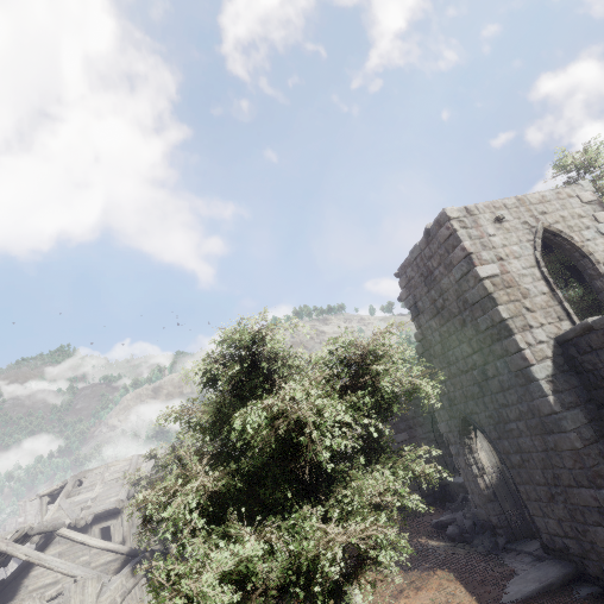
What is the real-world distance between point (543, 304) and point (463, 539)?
8.89 meters

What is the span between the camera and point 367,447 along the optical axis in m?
8.58

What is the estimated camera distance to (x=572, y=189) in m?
12.7

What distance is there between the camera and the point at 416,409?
20.0 meters

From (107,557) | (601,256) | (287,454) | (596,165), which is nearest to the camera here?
(287,454)

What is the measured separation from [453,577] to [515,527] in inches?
127

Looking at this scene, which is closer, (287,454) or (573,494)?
(287,454)

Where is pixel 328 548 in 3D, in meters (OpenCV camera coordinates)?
(0.35, 3.11, 5.12)

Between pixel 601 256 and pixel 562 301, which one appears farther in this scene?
pixel 601 256

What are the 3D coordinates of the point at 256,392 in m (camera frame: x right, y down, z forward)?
(-0.88, 1.72, 7.54)

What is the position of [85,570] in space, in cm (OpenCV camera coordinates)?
(-929, 1137, 1731)

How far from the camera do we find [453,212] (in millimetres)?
11512

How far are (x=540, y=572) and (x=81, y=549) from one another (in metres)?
22.0

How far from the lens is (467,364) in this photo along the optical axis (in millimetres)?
12361

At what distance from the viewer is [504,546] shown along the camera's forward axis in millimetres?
12747

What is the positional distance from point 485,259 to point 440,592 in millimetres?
8946

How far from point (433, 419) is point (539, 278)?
11.0 metres

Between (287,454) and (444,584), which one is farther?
(444,584)

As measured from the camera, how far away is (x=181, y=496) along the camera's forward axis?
6367 millimetres

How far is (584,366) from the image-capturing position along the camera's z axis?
9.70 meters

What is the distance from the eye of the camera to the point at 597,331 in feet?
29.9

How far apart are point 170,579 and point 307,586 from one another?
1.80 metres

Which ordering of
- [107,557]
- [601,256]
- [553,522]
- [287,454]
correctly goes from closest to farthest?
1. [287,454]
2. [553,522]
3. [601,256]
4. [107,557]
